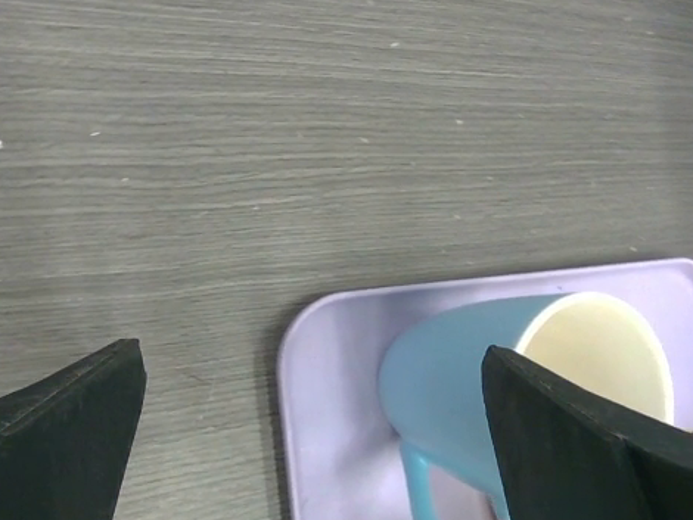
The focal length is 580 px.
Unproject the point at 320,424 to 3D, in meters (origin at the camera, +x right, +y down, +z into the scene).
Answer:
(-0.012, 0.077, 0.264)

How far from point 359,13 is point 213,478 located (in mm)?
237

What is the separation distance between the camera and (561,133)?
35.5 centimetres

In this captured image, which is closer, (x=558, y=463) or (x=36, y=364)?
(x=558, y=463)

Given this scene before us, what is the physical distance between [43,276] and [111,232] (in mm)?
32

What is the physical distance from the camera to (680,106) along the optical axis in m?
0.41

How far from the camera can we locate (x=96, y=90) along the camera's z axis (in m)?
0.24

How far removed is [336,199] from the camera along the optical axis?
0.934 ft

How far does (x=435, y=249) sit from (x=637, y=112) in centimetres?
18.8

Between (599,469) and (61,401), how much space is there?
89 millimetres

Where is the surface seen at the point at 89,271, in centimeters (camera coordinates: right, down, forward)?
(-10.5, 0.5, 23.1)

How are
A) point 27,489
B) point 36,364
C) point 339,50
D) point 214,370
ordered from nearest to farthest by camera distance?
point 27,489 → point 36,364 → point 214,370 → point 339,50

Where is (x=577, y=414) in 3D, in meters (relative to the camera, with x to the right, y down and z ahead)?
(0.038, 0.026, 0.096)

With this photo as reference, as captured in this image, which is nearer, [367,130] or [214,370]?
[214,370]

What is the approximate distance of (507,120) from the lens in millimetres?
338

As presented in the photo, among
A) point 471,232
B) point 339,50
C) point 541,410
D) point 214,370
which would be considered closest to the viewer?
point 541,410

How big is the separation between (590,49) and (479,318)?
0.24 meters

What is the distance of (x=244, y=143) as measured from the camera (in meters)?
0.27

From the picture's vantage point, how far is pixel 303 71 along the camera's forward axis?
284 millimetres

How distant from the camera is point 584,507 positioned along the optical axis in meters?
0.09

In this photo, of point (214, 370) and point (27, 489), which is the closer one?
point (27, 489)

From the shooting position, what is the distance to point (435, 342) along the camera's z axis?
238 millimetres
